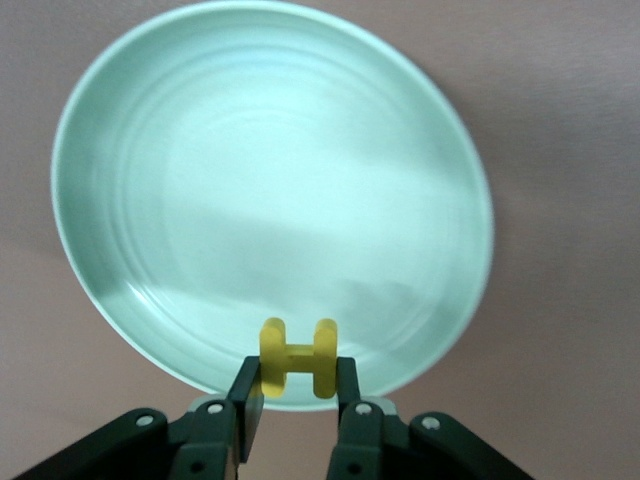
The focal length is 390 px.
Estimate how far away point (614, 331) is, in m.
0.202
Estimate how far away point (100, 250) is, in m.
0.203
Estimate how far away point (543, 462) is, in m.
0.251
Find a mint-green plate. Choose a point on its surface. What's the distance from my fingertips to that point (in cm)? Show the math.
Where the fingertips would meet: pixel (298, 390), depth ≈ 16.4 cm
Mint-green plate: pixel (258, 164), depth ≈ 18.2 cm
Ahead = object depth − fingertip depth = 18.2 − 16.4 = 1.8 cm
Right of the fingertips ≈ -2.0 cm
Down from the fingertips ≈ -10.0 cm
Total distance = √(ahead² + right² + down²) = √(1.8² + (-2.0)² + (-10.0)²) = 10.4 cm
